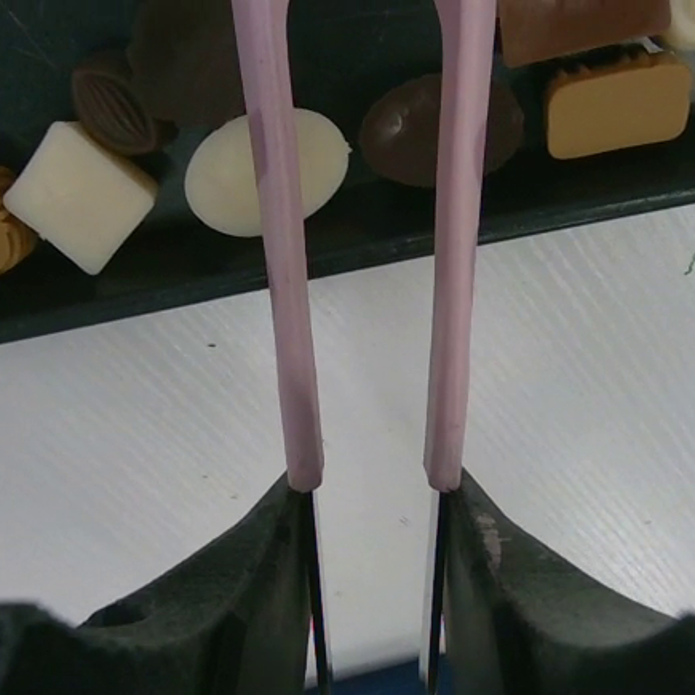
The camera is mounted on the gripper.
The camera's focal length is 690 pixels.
Suppose the white square gets flicked horizontally so it leaves the picture as soon as possible. Does it go left or right?

left

To come at the white square from its side facing away from the gripper, should you approach it from its right or left, in the camera's view?

left

